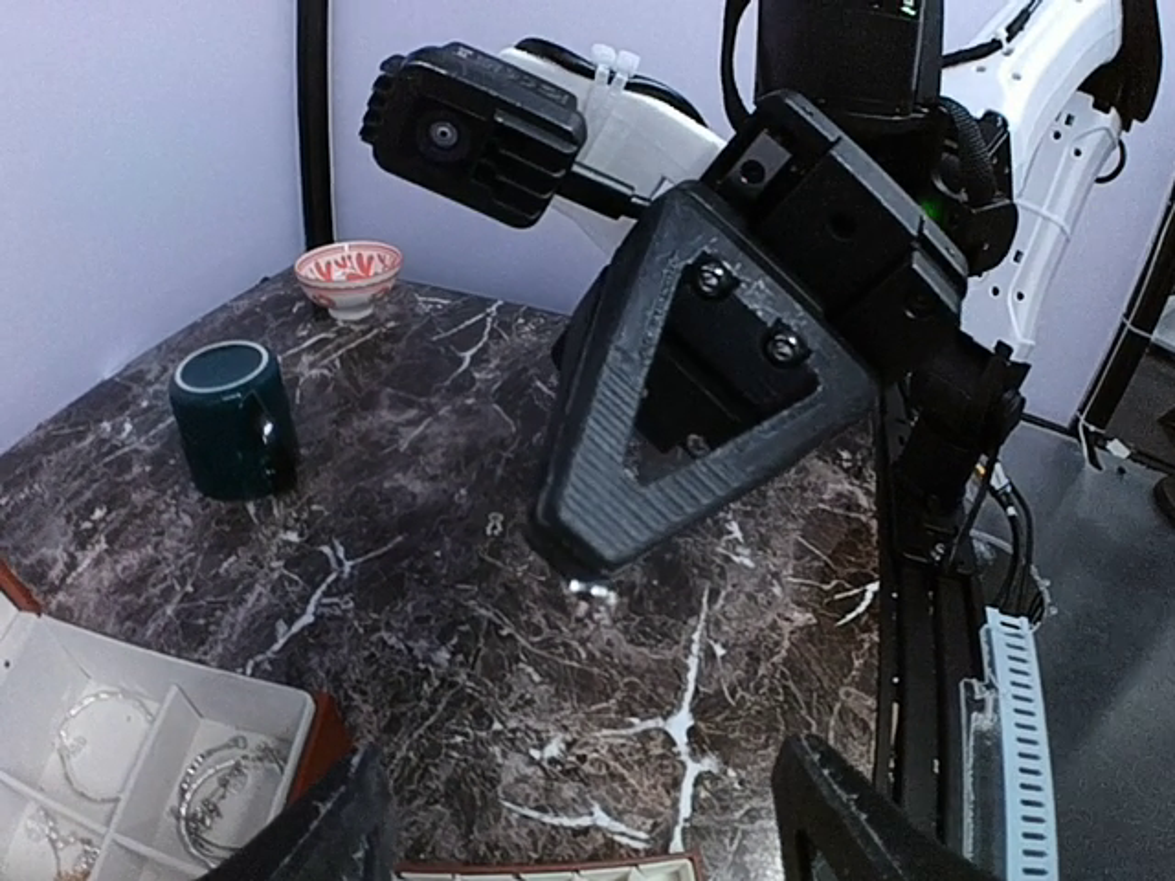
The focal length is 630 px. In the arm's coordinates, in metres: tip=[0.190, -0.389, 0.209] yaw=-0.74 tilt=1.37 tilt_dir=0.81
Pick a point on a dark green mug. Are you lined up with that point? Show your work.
Dark green mug: pixel (230, 404)
Going straight down, the gripper lands: below the picture
Error right in the picture ≈ -0.214 m
Error up in the picture ≈ 0.267 m
Picture right, in the arm's axes = (cos(yaw), sin(yaw)) = (cos(-0.74), sin(-0.74)) = (0.738, -0.674)
Picture up, in the arm's axes = (-sin(yaw), cos(yaw)) = (0.674, 0.738)
Move = error right × picture right + error up × picture up = -0.214 × (0.738, -0.674) + 0.267 × (0.674, 0.738) = (0.022, 0.341) m
Goal = tip + move = (0.190, -0.389) + (0.022, 0.341) = (0.212, -0.048) m
Distance to move = √(0.022² + 0.341²) = 0.342 m
Lined up (within 0.02 m)? 0.342 ≥ 0.02, so no
